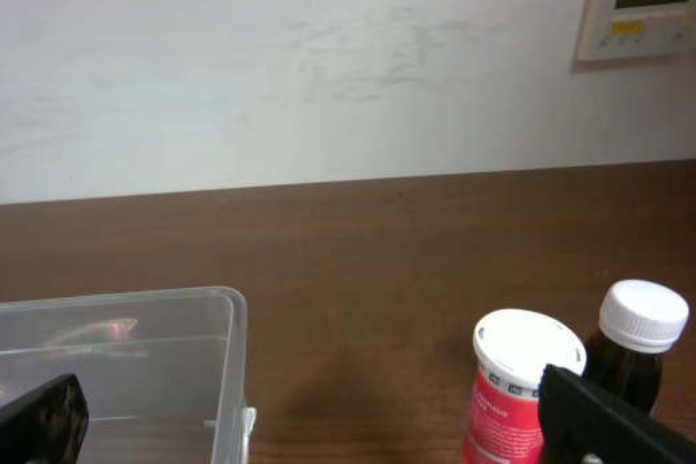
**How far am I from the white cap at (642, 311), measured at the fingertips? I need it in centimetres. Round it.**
Looks like 18 cm.

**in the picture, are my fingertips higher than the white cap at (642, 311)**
No.

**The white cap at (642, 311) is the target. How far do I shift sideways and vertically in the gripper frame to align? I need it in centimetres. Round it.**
Move 15 cm right and 4 cm down.

